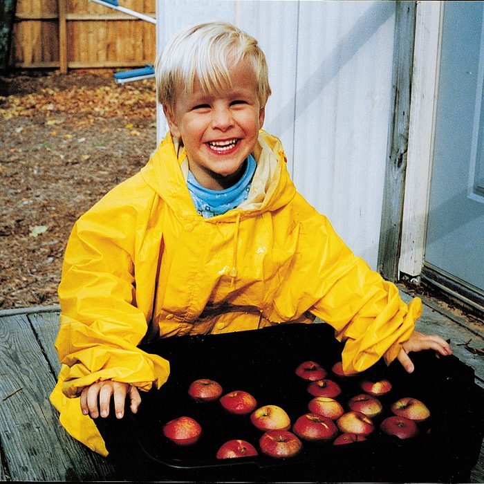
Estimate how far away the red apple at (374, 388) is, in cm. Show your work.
Opposite edges: (360, 388), (392, 386)
True span: about 9.7 cm
Span in the image = sqrt((392 - 360)^2 + (388 - 386)^2) = 32 px
Focal length: about 680 px
Distance = focal length * true span / span in the image = 680 * 9.7 / 32 = 206.1 cm
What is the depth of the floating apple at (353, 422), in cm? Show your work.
Opposite edges: (336, 421), (373, 426)
True span: about 10.7 cm
Span in the image = sqrt((373 - 336)^2 + (426 - 421)^2) = 37 px
Distance = focal length * true span / span in the image = 680 * 10.7 / 37 = 196.6 cm
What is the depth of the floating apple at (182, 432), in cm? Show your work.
Opposite edges: (162, 430), (201, 430)
True span: about 10.7 cm
Span in the image = 201 - 162 = 39 px
Distance = focal length * true span / span in the image = 680 * 10.7 / 39 = 186.6 cm
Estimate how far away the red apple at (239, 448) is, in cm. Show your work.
Opposite edges: (216, 454), (257, 450)
True span: about 10.8 cm
Span in the image = sqrt((257 - 216)^2 + (454 - 450)^2) = 41 px
Distance = focal length * true span / span in the image = 680 * 10.8 / 41 = 179.1 cm
